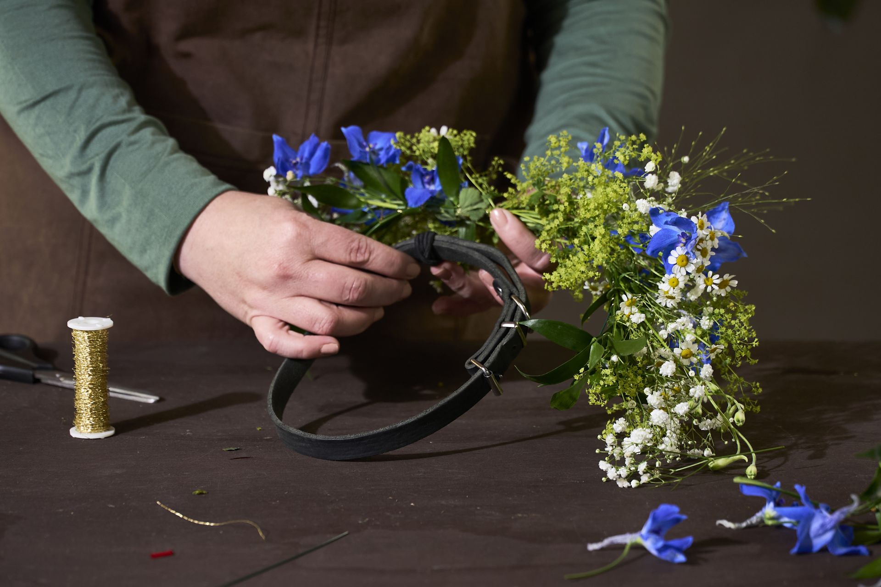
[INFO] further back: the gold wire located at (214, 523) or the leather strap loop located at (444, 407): leather strap loop
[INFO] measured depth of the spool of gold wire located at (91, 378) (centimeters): 82.9
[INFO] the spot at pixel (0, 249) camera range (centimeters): 119.0
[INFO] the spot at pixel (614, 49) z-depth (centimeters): 120.7
